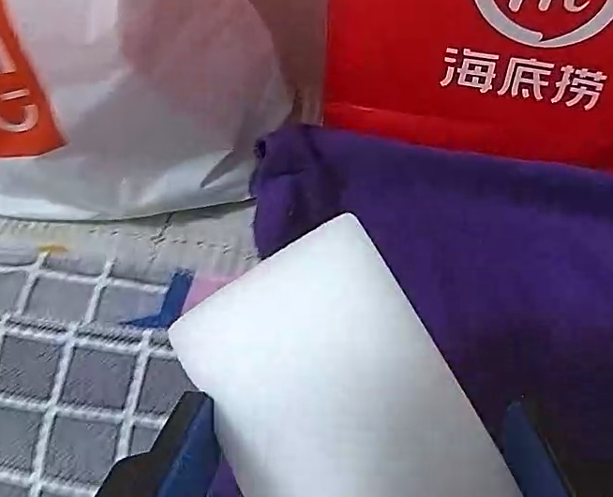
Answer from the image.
The distance between the camera and the spot at 20,476 comes out to 23.8 cm.
Seen from the camera, of the spot at 555,475 and the spot at 281,378 the further one is the spot at 281,378.
The z-distance from the camera to the spot at 354,349 is 11.0 cm.
The extra depth of the spot at 430,54 over the spot at 379,441 is 19.3 cm.
In this image, the depth of the spot at 337,206 is roughly 33.8 cm.
The segment joining the spot at 555,475 and the spot at 354,349 has a length of 4.5 cm.
The real-world distance between the spot at 337,206 and the spot at 20,476 is approximately 23.0 cm.
